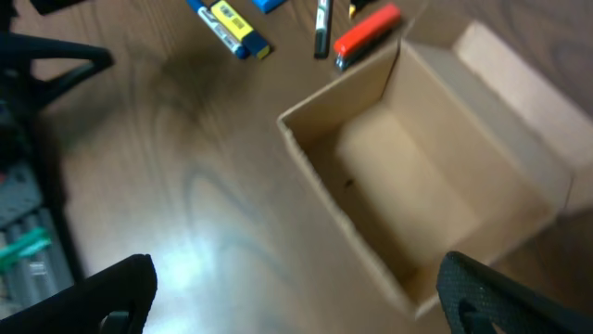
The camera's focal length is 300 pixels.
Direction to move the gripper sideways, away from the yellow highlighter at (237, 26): right.
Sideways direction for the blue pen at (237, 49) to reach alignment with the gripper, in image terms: right.
